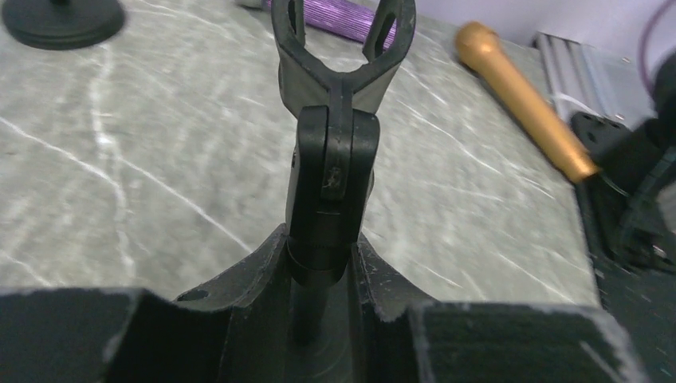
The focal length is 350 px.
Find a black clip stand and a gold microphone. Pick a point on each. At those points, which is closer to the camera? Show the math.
Black clip stand: at (50, 24), depth: about 33.7 cm
Gold microphone: at (485, 57), depth: about 40.9 cm
Depths: 33.7 < 40.9
Answer: black clip stand
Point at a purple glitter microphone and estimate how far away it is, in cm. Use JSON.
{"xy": [339, 16], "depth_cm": 41.4}
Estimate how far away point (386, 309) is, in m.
0.07
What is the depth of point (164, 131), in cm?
30.5
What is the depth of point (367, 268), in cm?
9.7
